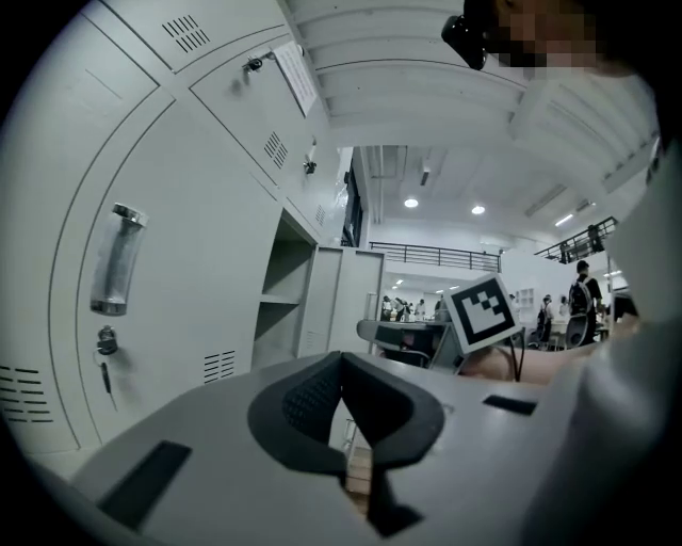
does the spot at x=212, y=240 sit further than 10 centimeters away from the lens yes
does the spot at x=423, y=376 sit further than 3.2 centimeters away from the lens yes
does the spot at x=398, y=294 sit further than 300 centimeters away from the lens yes
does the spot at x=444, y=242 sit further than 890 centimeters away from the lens no
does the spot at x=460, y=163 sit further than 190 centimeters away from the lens yes
